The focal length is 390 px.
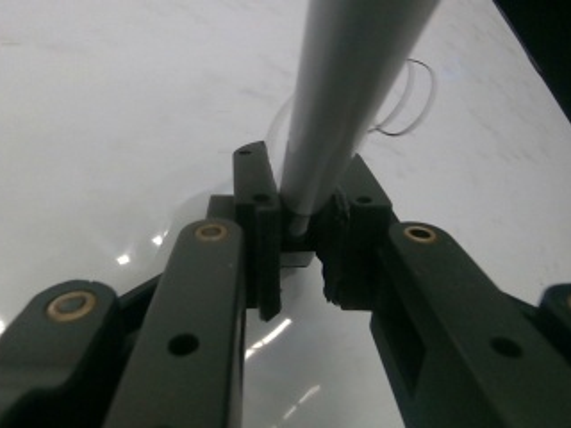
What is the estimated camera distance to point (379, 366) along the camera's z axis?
0.410ft

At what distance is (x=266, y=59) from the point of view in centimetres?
14.1

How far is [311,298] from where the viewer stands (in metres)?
0.121

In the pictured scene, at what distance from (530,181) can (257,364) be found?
6.96 inches

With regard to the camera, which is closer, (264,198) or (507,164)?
(264,198)

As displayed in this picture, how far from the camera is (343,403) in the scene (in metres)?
0.115

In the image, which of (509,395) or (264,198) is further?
(264,198)

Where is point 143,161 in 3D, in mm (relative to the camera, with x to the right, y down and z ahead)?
(-40, -15, 107)

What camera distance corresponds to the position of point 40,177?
0.306ft

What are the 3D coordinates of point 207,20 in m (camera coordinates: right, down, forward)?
(-0.027, -0.067, 0.133)

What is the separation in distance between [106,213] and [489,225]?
6.22 inches

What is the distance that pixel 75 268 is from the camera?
9.1 centimetres

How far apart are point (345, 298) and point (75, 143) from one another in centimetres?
8.0

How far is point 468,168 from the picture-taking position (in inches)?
7.13

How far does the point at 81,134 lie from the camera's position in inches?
3.98

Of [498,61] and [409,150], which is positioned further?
[498,61]

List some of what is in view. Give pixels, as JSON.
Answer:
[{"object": "grey-white marker", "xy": [345, 98]}]

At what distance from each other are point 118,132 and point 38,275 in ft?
0.141
